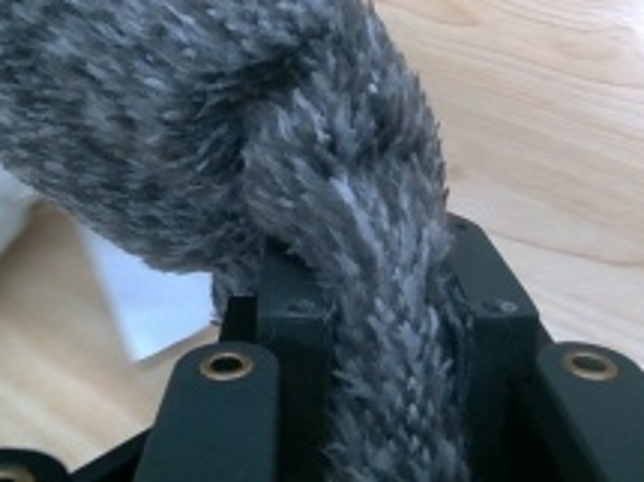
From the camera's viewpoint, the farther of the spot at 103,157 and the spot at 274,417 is the spot at 103,157.
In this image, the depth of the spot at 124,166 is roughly 4.1 inches.
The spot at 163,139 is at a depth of 3.7 inches.
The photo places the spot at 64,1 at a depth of 3.5 inches.
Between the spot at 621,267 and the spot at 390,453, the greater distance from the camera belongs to the spot at 621,267.
